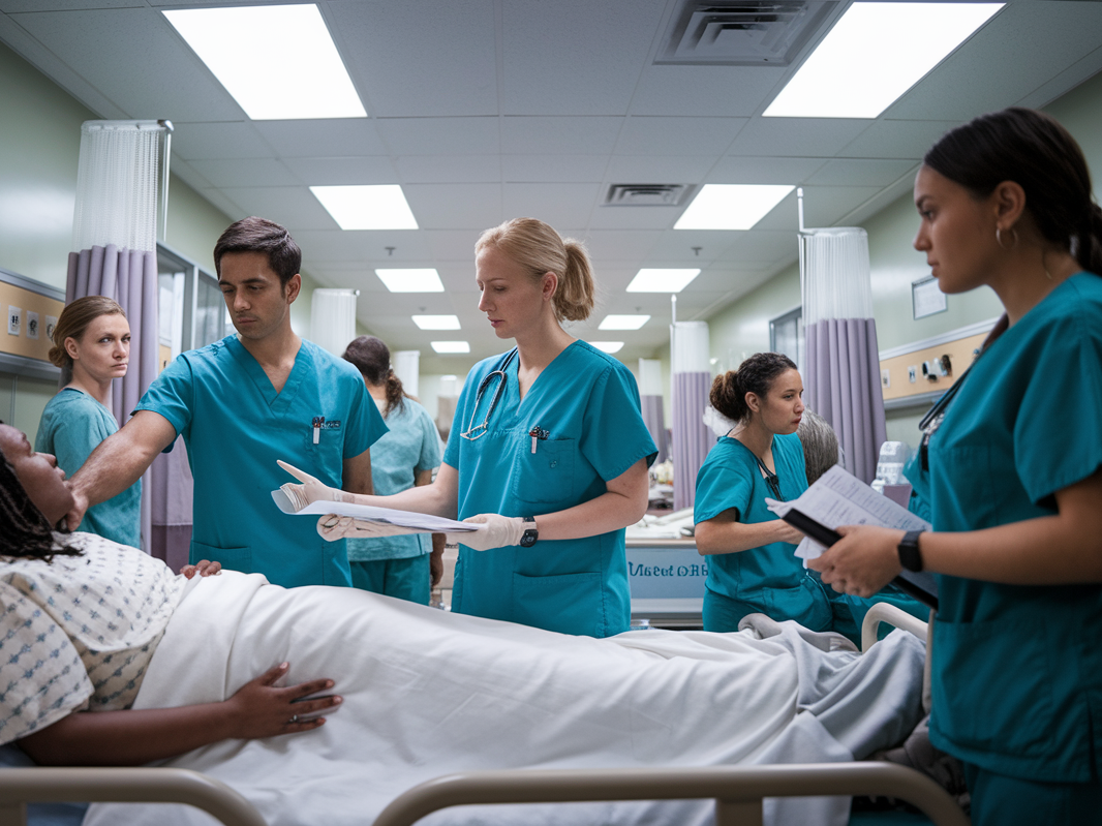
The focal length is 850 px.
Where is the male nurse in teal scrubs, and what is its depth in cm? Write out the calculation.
Location: (251, 421)
Opposite edges: (243, 570), (262, 220)
Apparent span = √((262 - 243)² + (570 - 220)²) = 351 px
Physical span ≈ 76.6 cm
Depth = focal length · physical span / apparent span = 850 · 76.6 / 351 = 185.5 cm
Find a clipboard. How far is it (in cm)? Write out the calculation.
Location: (902, 580)
Opposite edges: (786, 514), (937, 598)
Apparent span = √((937 - 786)² + (598 - 514)²) = 173 px
Physical span ≈ 22.8 cm
Depth = focal length · physical span / apparent span = 850 · 22.8 / 173 = 112.0 cm
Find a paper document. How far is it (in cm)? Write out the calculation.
Location: (378, 517)
Opposite edges: (273, 498), (479, 527)
Apparent span = √((479 - 273)² + (527 - 498)²) = 208 px
Physical span ≈ 34.8 cm
Depth = focal length · physical span / apparent span = 850 · 34.8 / 208 = 142.2 cm
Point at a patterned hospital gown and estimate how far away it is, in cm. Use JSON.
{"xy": [39, 637], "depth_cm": 122.8}
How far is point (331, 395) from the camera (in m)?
1.97
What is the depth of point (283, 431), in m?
1.89
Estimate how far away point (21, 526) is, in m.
1.36
